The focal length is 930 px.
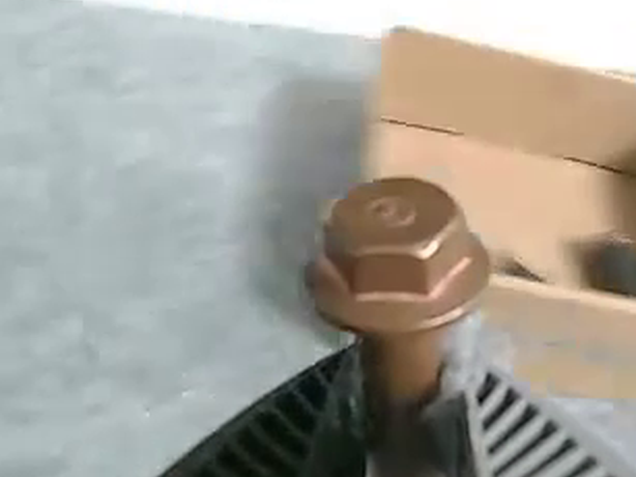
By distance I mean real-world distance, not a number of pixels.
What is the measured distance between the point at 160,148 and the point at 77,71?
0.201ft

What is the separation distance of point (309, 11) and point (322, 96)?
0.209 feet

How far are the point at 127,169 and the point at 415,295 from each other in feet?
0.998

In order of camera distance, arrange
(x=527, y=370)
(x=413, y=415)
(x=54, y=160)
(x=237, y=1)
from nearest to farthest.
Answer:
(x=413, y=415)
(x=527, y=370)
(x=54, y=160)
(x=237, y=1)

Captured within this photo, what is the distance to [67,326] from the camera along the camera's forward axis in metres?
0.326

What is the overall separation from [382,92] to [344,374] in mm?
306

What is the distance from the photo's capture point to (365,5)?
499 mm

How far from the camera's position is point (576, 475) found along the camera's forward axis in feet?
0.336

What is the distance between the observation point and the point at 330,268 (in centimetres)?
10.5

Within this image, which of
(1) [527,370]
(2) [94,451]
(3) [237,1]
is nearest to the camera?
(2) [94,451]

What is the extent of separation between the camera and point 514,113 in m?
0.438

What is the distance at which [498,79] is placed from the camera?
0.427 metres

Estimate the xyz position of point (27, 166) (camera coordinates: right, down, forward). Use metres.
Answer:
(-0.113, -0.028, 0.380)

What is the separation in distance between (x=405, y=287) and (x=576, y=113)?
359mm

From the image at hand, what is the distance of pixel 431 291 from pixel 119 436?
21.7cm

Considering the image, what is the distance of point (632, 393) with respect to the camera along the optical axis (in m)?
0.341

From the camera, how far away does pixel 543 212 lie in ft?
1.394

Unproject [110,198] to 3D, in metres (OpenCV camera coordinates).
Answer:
(-0.080, -0.016, 0.376)

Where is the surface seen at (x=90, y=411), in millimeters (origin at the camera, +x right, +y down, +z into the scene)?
(-71, 54, 303)

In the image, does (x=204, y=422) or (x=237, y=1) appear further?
(x=237, y=1)

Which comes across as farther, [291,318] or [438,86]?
[438,86]

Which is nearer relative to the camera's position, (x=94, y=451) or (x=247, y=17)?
(x=94, y=451)

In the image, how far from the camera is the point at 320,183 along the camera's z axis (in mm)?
411
